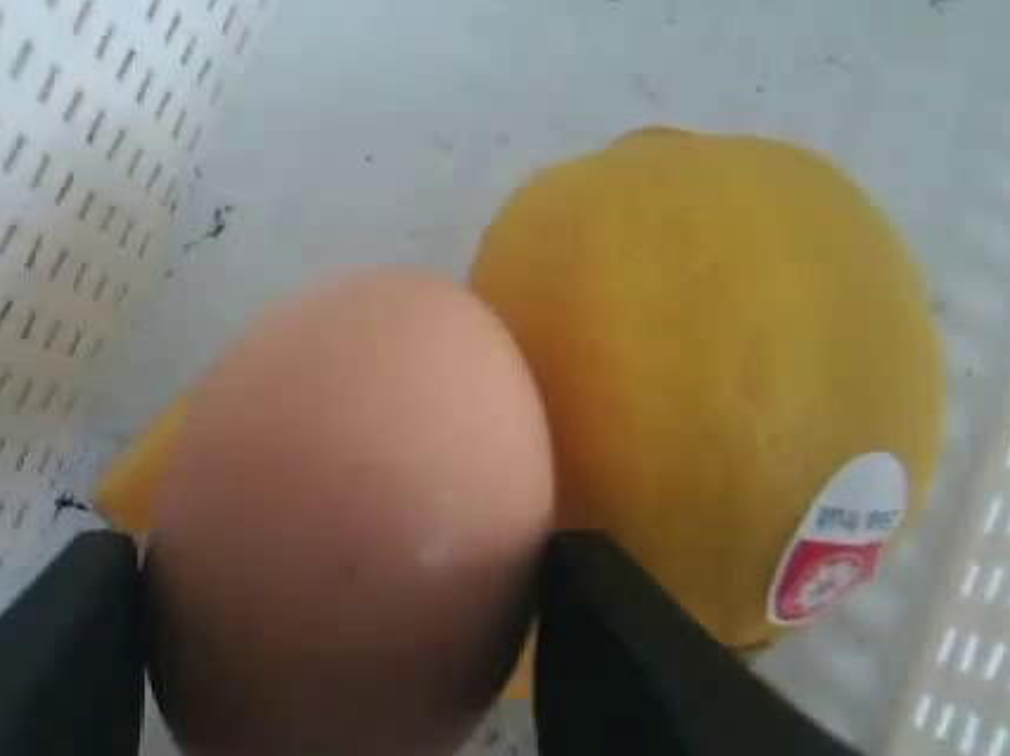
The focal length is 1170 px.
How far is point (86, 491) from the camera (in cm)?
19.1
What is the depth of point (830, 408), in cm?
12.4
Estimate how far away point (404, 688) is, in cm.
10.4
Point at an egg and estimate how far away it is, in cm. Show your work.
Pixel: (352, 460)
Endpoints: (148, 549), (541, 549)
Size in the image = 541 − 148 = 393 px
Real size ≈ 3.8 cm
Distance = focal length × real size / size in the image = 1170 × 3.8 / 393 = 11.3 cm
